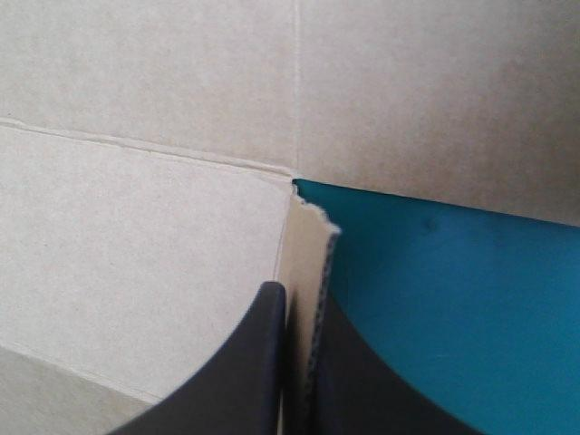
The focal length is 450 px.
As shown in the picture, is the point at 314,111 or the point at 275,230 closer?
the point at 314,111

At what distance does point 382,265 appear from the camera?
0.166 meters

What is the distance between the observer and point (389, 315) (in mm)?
173

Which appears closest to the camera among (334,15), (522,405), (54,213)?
(334,15)

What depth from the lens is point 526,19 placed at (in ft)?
0.400

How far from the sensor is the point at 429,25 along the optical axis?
0.431 feet

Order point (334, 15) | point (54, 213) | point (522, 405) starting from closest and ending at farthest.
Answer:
point (334, 15) < point (522, 405) < point (54, 213)

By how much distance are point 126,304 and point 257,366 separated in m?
0.163

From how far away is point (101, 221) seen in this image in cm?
21.2

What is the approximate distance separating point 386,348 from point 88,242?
0.147 m

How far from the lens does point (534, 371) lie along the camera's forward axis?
0.158 meters

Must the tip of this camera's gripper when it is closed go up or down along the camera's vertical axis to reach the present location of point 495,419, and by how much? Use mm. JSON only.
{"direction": "down", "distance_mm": 52}

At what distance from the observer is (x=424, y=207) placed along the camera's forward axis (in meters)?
0.152

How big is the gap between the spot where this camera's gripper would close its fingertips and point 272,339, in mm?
34

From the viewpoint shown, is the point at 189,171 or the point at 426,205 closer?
the point at 426,205

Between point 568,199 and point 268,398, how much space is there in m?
0.112

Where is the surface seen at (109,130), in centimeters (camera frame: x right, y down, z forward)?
(-7.7, -2.8, 19.3)

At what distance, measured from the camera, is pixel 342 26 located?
0.463 ft

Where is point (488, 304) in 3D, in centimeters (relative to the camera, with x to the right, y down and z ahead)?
(6.9, 3.7, 15.6)

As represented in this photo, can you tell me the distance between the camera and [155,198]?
197 millimetres

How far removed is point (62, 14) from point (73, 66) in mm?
20

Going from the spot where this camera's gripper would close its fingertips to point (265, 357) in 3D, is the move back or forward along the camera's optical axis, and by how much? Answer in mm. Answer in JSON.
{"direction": "back", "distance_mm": 41}

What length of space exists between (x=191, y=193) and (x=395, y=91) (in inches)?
3.69

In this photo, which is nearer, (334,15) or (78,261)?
(334,15)

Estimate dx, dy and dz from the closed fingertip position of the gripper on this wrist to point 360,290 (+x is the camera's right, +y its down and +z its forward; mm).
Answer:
(26, 4, 52)

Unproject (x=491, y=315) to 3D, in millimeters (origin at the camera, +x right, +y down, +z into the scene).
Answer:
(70, 41, 157)
